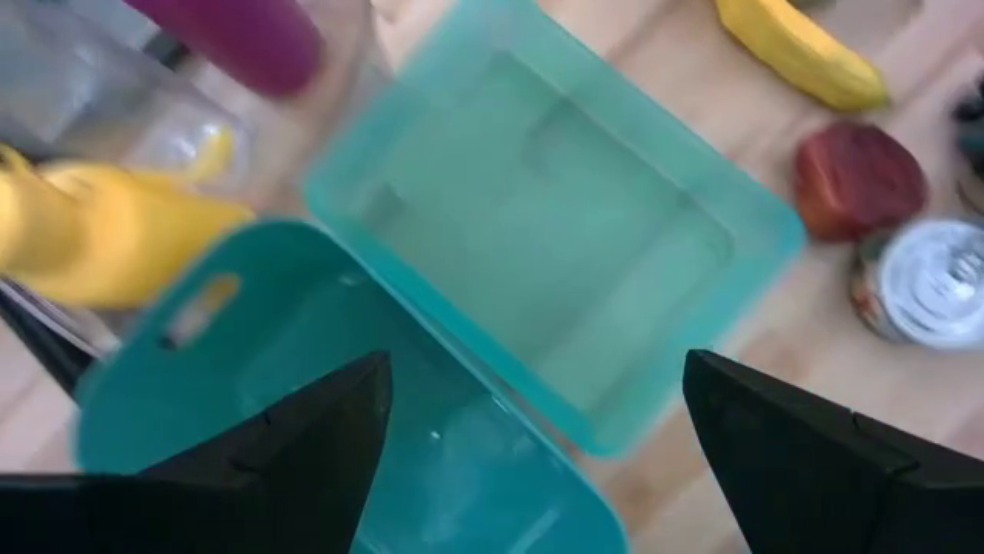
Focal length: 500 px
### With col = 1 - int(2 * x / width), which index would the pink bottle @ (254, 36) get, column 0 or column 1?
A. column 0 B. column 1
B

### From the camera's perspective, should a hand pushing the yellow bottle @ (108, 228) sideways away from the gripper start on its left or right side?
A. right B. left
A

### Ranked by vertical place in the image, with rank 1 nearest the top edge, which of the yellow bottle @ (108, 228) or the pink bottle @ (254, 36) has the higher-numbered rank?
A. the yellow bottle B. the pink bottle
A

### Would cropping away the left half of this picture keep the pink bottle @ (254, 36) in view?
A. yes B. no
B

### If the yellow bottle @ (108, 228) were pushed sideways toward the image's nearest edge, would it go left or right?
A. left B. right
A

